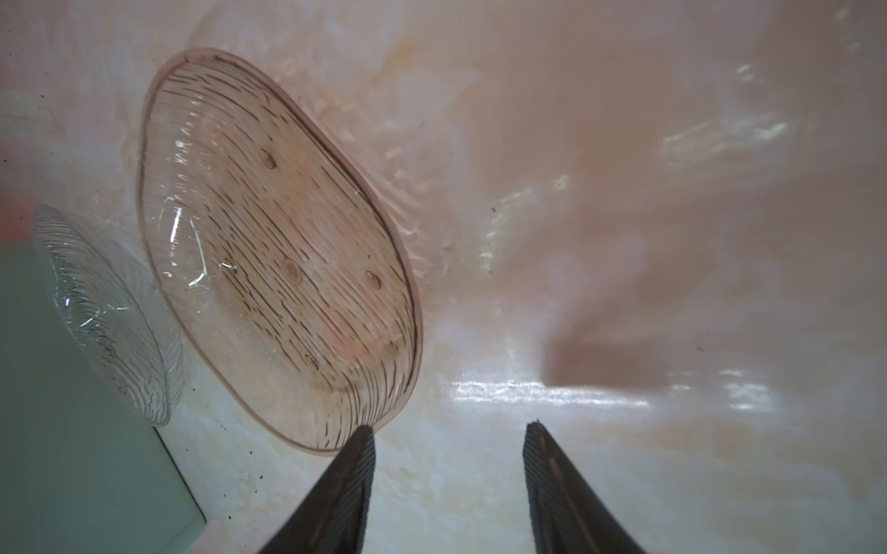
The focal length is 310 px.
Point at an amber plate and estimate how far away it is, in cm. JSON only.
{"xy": [278, 256], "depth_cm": 14.4}
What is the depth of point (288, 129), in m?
0.119
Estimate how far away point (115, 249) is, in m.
0.215
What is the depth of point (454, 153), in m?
0.095
